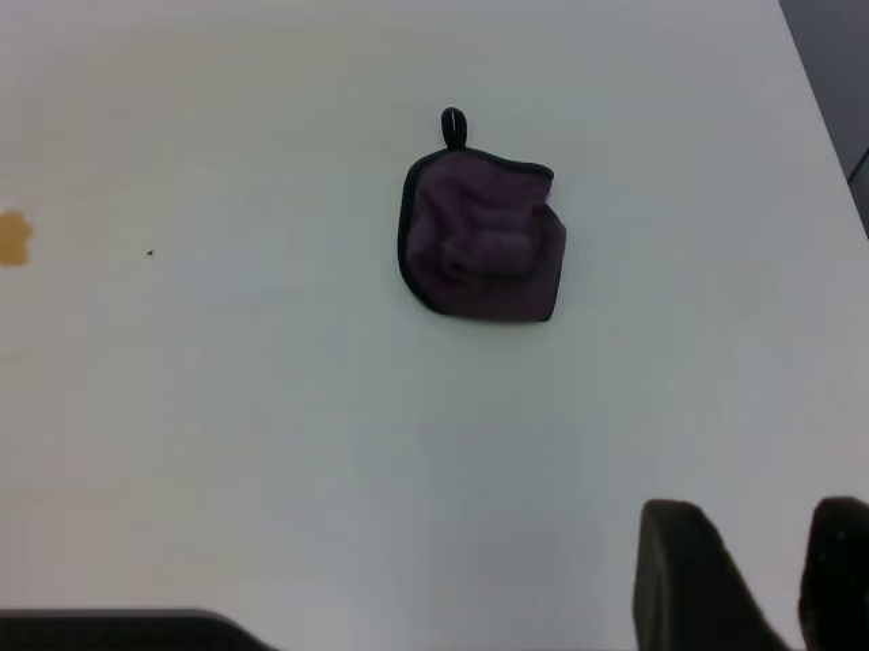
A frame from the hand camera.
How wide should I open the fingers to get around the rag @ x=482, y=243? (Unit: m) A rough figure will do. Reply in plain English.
It measures about 0.12 m.
